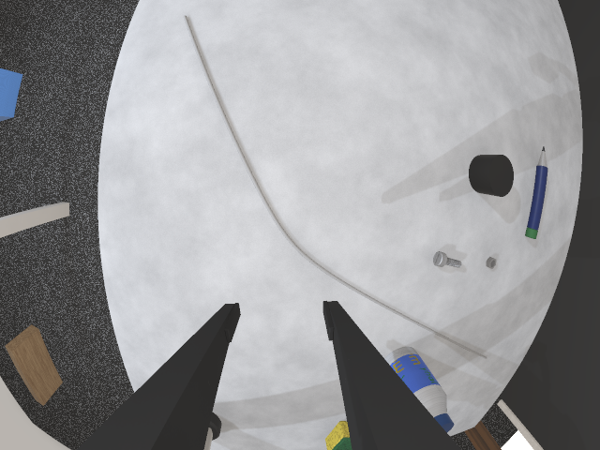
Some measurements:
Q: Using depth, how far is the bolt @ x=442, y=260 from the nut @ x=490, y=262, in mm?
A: 89 millimetres
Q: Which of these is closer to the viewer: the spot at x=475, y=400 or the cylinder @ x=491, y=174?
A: the cylinder @ x=491, y=174
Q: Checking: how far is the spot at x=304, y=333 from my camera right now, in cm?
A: 23.9 centimetres
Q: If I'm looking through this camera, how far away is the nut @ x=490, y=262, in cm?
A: 23.4 centimetres
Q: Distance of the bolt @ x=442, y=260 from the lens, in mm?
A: 217 millimetres
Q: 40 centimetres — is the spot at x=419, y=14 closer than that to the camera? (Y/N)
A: Y
